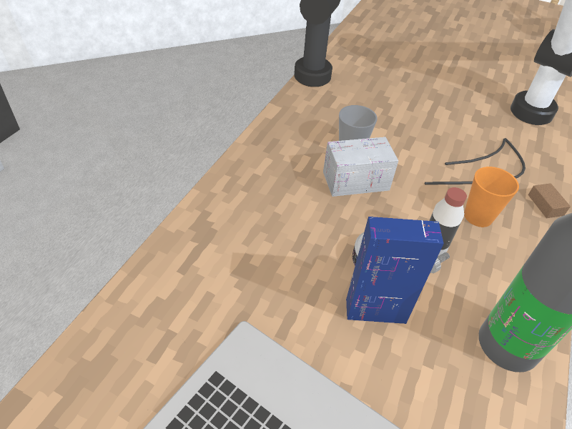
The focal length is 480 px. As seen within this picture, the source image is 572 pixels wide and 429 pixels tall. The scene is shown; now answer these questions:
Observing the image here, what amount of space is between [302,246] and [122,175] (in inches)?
59.17

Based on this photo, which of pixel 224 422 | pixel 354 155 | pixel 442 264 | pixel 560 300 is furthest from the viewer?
pixel 354 155

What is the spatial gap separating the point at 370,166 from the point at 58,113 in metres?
2.025

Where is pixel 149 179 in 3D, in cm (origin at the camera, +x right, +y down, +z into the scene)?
(-59.3, -15.1, 208.8)

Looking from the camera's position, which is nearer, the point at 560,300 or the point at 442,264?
the point at 560,300

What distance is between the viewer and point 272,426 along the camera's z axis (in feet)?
1.951

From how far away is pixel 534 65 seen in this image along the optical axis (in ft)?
4.176

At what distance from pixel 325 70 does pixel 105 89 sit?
177.6cm

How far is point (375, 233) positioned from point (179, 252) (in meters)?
0.350

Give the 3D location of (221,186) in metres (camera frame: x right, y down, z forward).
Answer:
(-0.121, -0.051, 0.895)

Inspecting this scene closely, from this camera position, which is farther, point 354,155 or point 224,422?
point 354,155

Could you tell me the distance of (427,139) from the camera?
103.0 cm

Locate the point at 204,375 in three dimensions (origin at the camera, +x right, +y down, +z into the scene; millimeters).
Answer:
(-107, 213, 636)

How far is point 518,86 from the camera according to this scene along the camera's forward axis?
3.928 feet

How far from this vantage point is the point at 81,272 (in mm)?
1744

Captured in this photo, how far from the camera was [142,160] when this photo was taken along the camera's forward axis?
217.0 centimetres

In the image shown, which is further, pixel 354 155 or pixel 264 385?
pixel 354 155

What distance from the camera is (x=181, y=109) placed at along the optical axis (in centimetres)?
245.2

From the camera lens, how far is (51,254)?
1.790 meters

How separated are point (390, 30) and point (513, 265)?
2.723 ft

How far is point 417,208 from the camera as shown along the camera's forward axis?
2.906 feet

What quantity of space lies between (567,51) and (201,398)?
0.945 meters

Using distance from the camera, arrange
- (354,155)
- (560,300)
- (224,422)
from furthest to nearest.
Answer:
(354,155) > (224,422) > (560,300)
